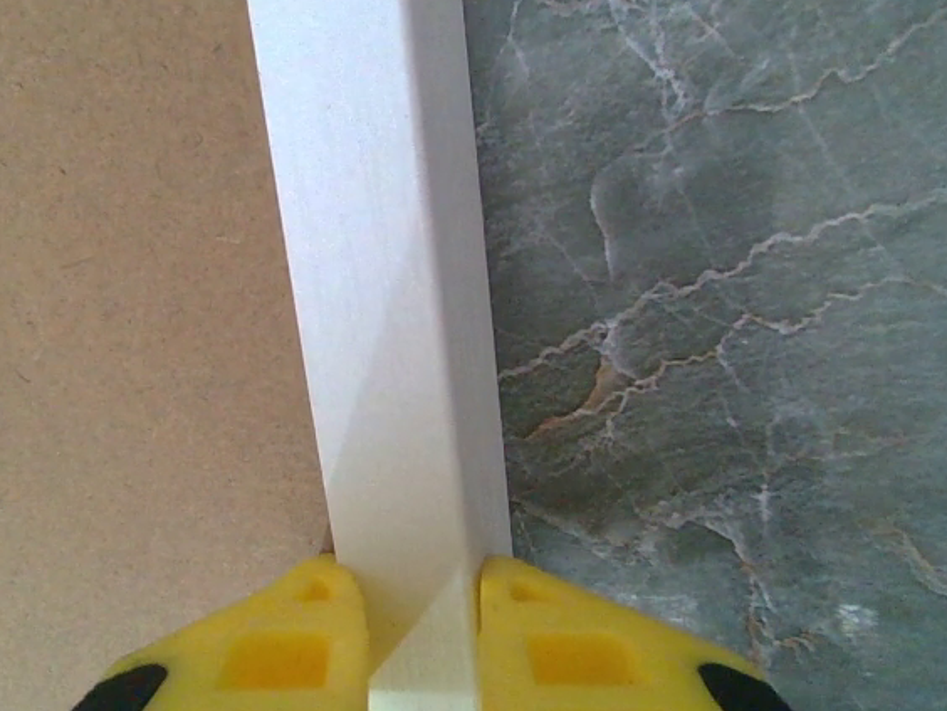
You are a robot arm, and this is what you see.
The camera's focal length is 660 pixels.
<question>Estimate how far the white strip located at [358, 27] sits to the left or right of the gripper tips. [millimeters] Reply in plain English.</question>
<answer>It comes to 8 mm to the left.</answer>
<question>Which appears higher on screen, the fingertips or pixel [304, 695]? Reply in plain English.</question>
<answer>The fingertips are higher in the picture.</answer>
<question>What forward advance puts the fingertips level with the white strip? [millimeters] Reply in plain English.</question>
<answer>Around 13 mm to go.</answer>
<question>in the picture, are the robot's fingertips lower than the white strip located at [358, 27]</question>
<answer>Yes.</answer>
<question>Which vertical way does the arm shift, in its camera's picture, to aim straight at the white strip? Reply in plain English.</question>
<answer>Up in the wrist-cam view.</answer>
